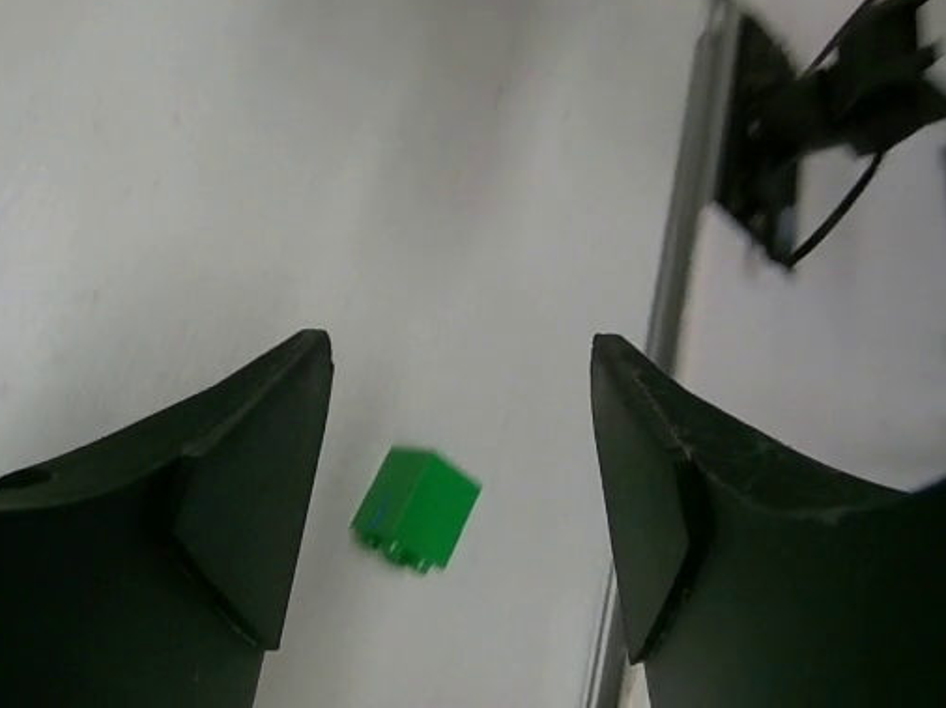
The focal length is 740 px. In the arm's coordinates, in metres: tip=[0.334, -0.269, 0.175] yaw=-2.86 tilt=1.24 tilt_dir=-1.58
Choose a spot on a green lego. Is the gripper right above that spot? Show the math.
Green lego: at (415, 507)
Spot straight below the gripper: (184, 393)
Offset right in the picture ≈ 0.087 m
Offset up in the picture ≈ -0.043 m
Picture right, in the arm's axes = (cos(yaw), sin(yaw)) = (cos(-2.86), sin(-2.86)) = (-0.961, -0.278)
Picture up, in the arm's axes = (-sin(yaw), cos(yaw)) = (0.278, -0.961)
Move = offset right × picture right + offset up × picture up = 0.087 × (-0.961, -0.278) + (-0.043) × (0.278, -0.961) = (-0.096, 0.017) m
Goal = tip + move = (0.334, -0.269) + (-0.096, 0.017) = (0.238, -0.252) m
Length of the move = √((-0.096)² + 0.017²) = 0.097 m
Lined up (within 0.02 m)? 0.097 ≥ 0.02, so no
